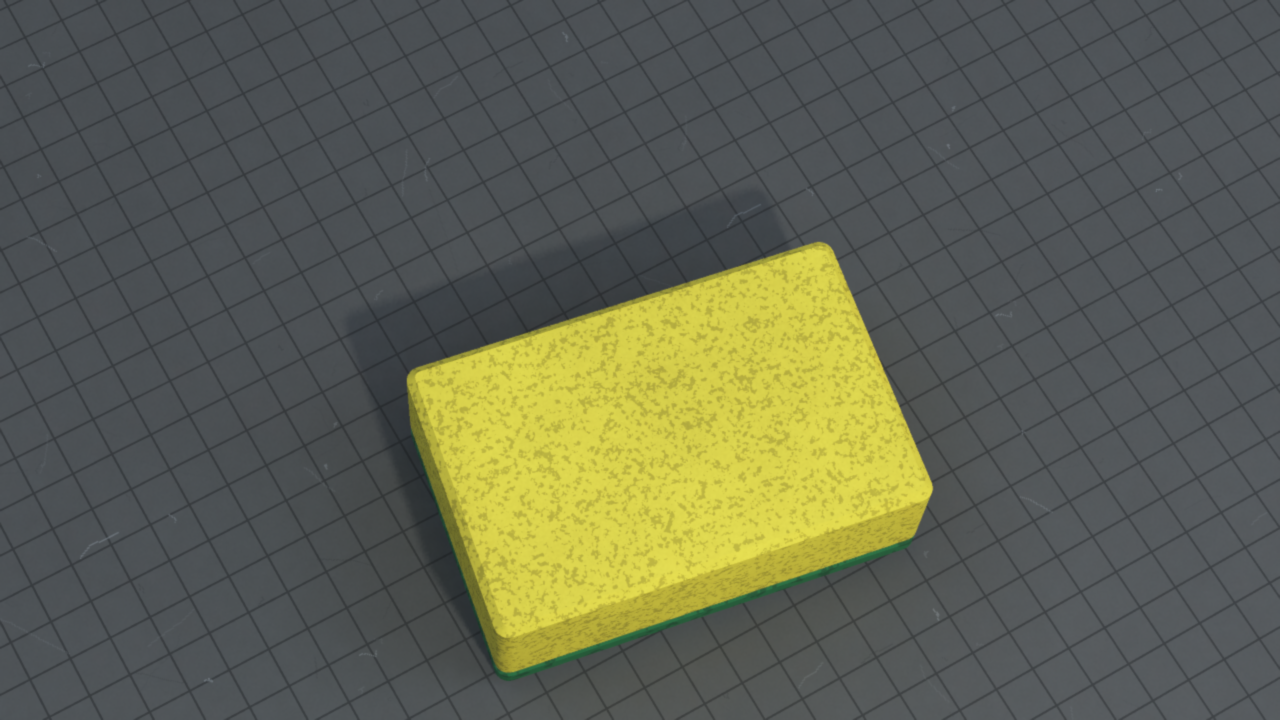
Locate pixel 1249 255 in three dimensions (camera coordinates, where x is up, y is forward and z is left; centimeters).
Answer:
(2.7, 72.2, -15.6)

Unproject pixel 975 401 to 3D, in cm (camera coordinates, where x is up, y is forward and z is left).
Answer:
(-1.0, 70.3, -8.4)

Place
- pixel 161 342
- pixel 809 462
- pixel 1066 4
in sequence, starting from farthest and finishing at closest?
1. pixel 1066 4
2. pixel 161 342
3. pixel 809 462

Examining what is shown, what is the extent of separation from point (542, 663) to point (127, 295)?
0.142 m

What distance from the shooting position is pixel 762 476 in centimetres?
65.2

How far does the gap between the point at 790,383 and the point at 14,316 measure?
19.5cm

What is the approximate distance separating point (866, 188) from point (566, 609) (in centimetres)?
15.2

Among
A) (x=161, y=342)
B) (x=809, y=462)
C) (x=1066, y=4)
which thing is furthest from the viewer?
(x=1066, y=4)

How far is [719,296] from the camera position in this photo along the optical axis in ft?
2.196

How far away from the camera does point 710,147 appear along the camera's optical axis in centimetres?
72.7

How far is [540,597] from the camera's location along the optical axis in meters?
0.639

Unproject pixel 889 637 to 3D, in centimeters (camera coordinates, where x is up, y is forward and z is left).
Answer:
(-6.7, 67.8, -6.0)

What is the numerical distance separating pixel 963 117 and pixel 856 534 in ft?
0.432

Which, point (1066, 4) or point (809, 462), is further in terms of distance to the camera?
point (1066, 4)

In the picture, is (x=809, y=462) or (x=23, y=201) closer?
(x=809, y=462)

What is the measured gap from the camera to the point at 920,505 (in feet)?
2.154

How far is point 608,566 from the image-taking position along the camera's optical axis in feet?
2.107

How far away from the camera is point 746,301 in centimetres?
66.9

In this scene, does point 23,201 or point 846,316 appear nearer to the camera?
point 846,316

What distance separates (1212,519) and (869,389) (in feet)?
0.321

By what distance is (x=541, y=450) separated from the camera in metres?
0.652

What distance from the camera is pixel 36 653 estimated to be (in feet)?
2.188

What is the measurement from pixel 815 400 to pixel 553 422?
6.2 centimetres
